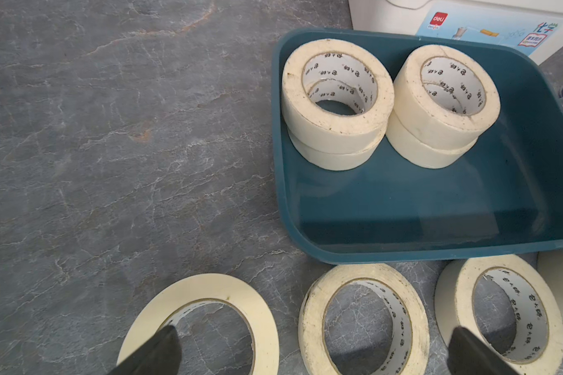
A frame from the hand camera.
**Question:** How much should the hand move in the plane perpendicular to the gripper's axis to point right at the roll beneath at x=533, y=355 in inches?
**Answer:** Roughly 8.1 in right and 6.3 in down.

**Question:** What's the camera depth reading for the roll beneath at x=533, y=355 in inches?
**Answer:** Somewhere near 10.0 in.

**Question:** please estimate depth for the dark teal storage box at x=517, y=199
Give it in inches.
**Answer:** It's 14.0 in away.

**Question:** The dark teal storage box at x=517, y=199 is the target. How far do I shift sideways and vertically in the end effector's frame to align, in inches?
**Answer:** The gripper should go 10.5 in right and 3.5 in down.

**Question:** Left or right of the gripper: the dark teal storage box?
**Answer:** The answer is right.

